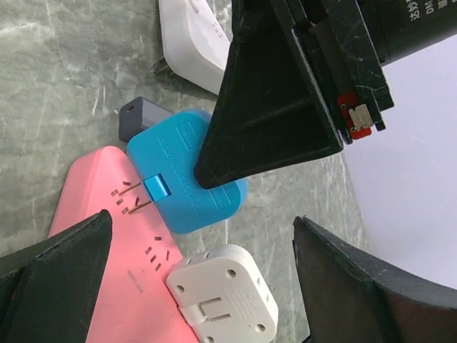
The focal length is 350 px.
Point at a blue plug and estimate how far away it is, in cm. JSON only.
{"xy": [163, 152], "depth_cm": 19.7}
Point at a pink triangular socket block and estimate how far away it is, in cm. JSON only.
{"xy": [139, 326], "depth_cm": 19.1}
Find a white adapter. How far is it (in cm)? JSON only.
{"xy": [219, 290], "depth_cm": 20.9}
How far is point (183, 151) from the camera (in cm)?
19.4
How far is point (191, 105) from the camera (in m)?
0.358
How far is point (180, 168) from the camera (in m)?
0.197
